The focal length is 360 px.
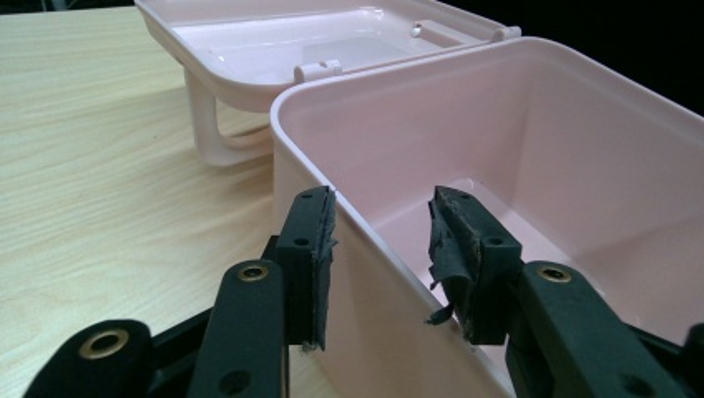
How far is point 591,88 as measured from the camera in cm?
23.3

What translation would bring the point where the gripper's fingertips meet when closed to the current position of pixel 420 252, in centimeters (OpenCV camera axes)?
(3.8, 3.0, 13.7)

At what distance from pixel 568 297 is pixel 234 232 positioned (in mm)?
213

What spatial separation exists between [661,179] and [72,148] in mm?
399

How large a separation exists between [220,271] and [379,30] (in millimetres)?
240

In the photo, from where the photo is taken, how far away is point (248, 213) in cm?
25.3

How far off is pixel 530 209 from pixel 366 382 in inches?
8.30

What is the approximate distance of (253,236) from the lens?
0.24 meters

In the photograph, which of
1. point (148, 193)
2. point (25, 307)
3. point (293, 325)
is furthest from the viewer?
point (148, 193)

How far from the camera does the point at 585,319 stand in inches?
2.26

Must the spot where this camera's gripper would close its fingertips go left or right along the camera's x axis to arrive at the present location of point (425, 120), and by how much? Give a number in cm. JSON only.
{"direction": "right", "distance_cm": 3.7}

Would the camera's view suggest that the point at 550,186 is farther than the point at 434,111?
Yes

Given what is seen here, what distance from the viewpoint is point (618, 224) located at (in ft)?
0.80

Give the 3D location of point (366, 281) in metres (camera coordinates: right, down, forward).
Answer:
(0.004, 0.023, 0.101)

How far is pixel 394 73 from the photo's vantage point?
186mm

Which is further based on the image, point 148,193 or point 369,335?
point 148,193

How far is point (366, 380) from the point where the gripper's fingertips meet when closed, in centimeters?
7.0

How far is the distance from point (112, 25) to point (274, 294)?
46.0 cm

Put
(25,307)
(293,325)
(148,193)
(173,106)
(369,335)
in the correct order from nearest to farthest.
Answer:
(293,325)
(369,335)
(25,307)
(148,193)
(173,106)

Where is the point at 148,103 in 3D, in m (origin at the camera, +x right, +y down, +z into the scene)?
(-0.178, -0.084, 0.313)

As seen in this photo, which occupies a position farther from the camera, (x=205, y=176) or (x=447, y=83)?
(x=205, y=176)

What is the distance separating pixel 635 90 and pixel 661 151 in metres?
0.04

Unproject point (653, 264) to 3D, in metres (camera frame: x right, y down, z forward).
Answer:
(0.196, 0.043, 0.232)

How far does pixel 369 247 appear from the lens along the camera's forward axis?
0.306 ft

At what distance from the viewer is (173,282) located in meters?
0.21

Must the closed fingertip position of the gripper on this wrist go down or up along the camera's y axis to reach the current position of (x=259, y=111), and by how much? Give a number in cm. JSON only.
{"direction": "up", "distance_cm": 5.4}

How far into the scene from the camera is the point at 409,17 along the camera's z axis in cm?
31.3
